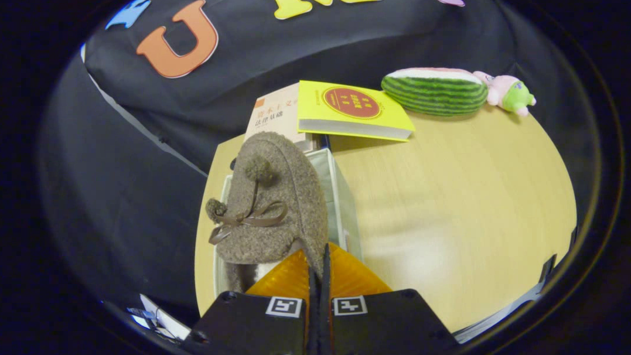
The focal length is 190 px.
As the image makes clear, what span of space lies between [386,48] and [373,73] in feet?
0.41

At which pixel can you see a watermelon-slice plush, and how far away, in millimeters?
[435, 91], 317 millimeters

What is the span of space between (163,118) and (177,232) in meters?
0.62

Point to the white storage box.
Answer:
(342, 201)

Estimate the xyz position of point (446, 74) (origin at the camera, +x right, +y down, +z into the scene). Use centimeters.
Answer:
(30.5, -26.9, 28.7)

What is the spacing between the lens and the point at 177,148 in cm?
78.1

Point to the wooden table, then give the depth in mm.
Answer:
(452, 208), 289 mm

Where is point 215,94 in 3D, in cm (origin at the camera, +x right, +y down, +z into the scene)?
(-37.4, -34.7, 56.2)

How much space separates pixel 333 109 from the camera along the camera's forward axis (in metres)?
0.35

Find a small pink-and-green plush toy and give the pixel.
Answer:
(508, 94)

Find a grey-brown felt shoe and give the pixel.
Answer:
(272, 201)

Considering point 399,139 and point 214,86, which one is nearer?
point 399,139

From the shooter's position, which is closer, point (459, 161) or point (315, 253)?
point (315, 253)

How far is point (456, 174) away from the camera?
0.32m

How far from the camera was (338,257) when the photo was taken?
12.3cm

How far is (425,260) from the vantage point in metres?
0.26

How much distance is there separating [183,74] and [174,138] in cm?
40.1

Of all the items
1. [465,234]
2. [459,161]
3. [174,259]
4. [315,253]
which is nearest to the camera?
[315,253]

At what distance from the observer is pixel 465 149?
13.28 inches

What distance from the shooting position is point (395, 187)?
35.9cm

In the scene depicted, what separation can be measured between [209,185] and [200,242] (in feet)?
0.72

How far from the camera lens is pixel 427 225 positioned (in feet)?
0.96
